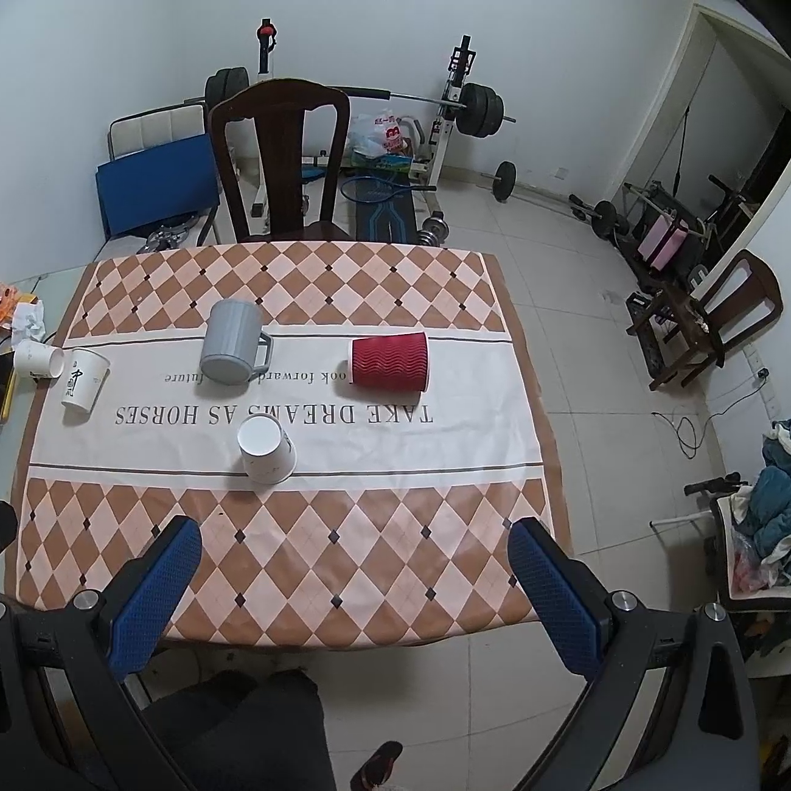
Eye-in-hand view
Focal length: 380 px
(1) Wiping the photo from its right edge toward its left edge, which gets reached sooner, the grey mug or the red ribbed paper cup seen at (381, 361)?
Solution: The red ribbed paper cup
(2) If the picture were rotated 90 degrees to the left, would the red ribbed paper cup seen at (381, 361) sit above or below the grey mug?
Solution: Above
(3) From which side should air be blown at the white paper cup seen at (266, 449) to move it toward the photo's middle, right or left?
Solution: Left
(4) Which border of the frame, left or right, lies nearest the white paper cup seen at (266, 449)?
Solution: Left
